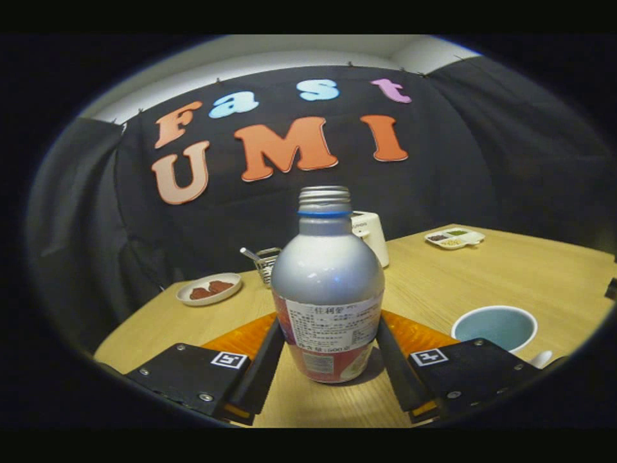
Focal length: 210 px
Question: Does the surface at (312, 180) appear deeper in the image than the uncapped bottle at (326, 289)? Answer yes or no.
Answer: Yes

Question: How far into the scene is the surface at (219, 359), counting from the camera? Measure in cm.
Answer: 6.8

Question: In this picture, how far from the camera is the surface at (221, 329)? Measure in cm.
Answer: 33.0

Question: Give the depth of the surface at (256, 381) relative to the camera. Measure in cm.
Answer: 6.7

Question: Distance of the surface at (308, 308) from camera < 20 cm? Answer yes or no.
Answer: Yes

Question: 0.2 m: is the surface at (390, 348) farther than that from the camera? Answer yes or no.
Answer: No

